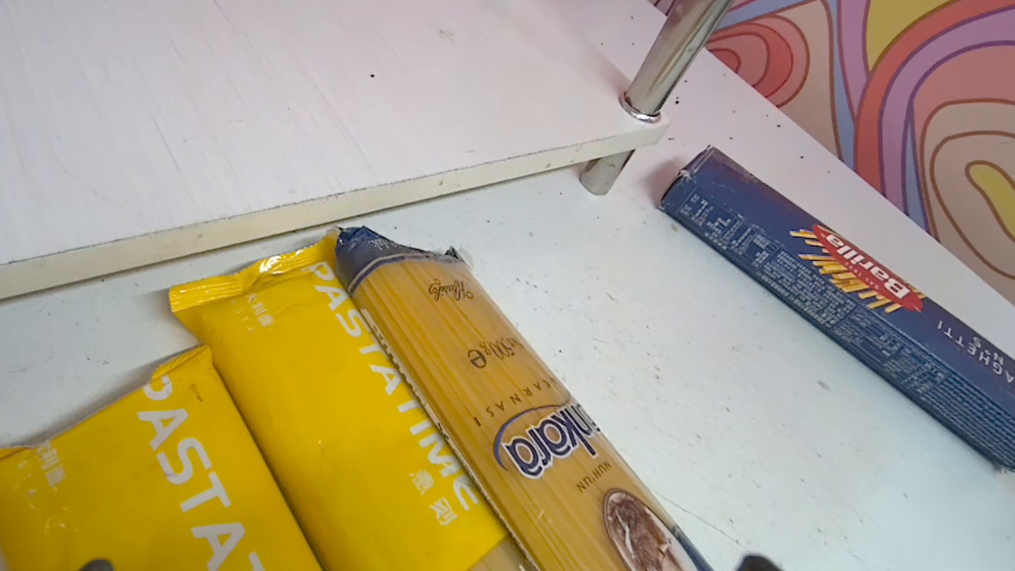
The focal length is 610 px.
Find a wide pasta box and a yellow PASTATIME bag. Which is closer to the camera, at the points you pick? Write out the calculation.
Wide pasta box: pixel (930, 355), depth ~ 39.7 cm
Yellow PASTATIME bag: pixel (392, 514), depth ~ 22.6 cm
Depths: 22.6 < 39.7
Closer to the camera: yellow PASTATIME bag
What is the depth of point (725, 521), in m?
0.30
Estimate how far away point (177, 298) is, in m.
0.27
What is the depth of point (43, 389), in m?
0.24
